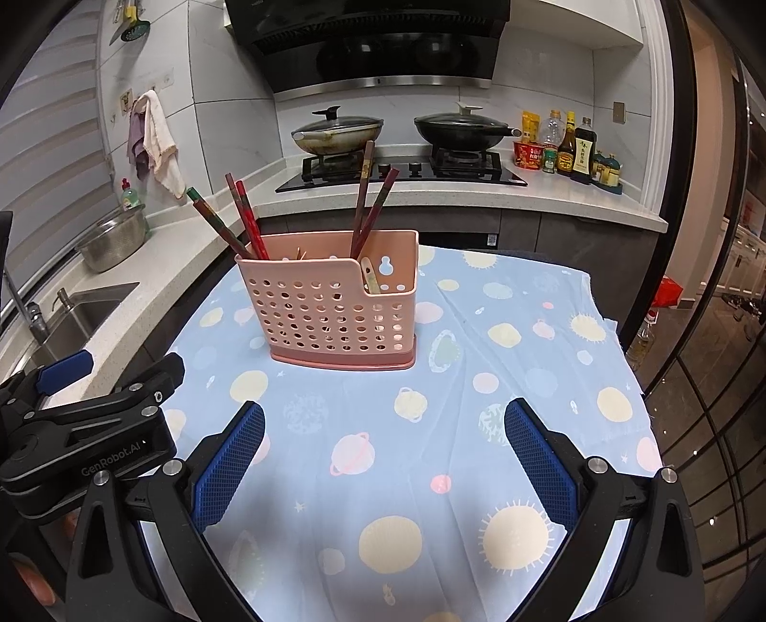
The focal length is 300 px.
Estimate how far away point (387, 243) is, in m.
0.31
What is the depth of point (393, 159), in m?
1.06
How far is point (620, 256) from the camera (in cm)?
73.7
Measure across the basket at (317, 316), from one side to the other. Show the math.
True size ≈ 16.1 cm
Opposite edges: (326, 231), (326, 368)
Size in the image = 368 − 231 = 137 px
